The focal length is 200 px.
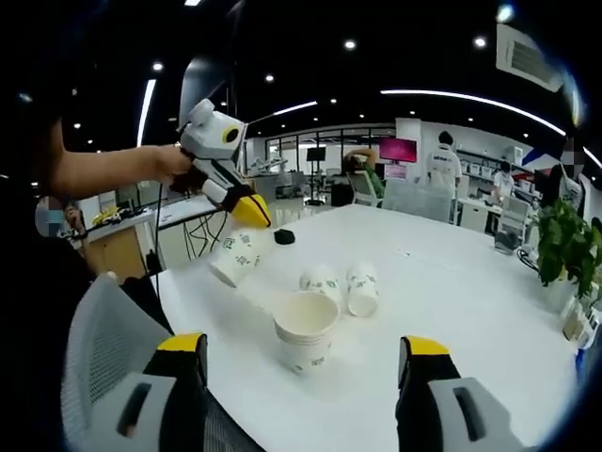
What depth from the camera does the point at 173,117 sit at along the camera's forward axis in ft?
10.568

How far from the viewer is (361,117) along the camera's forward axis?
4.552 metres

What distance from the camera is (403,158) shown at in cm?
254.8

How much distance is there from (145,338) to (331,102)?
473.1 cm

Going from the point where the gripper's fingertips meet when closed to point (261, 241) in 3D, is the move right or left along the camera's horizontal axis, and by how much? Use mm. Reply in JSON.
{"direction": "left", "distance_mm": 62}

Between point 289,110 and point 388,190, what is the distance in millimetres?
4218

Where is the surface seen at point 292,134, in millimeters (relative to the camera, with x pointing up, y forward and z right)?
(3195, 5288, -291)

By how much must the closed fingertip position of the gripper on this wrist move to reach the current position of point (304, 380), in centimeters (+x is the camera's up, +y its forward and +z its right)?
(-13.0, 8.9, -0.8)

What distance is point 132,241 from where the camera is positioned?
4.396ft

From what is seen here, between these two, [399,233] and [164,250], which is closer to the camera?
[399,233]

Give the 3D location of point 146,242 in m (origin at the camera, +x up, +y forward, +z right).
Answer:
(-0.010, 1.757, -1.777)

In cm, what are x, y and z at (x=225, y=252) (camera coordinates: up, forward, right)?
(-1.4, 23.5, -9.5)

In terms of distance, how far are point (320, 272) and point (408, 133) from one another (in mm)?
5265

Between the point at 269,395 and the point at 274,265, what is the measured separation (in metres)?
0.358

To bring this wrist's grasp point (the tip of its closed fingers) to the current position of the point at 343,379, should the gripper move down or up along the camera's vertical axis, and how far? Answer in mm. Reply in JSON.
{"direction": "down", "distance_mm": 130}

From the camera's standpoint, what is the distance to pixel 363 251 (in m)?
0.595

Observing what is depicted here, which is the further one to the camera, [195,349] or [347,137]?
[347,137]

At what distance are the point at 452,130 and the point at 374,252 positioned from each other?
5.190 m

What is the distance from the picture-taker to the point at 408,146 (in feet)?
8.067

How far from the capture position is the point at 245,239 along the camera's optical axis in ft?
0.792

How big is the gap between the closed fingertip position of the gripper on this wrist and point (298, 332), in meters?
0.067

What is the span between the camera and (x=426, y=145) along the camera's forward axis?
3.806 metres

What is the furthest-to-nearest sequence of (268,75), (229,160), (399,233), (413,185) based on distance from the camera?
(268,75), (413,185), (399,233), (229,160)

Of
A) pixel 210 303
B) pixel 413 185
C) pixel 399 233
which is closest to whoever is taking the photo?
pixel 210 303

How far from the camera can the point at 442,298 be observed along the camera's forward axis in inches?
13.71

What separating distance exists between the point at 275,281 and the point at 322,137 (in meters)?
5.762
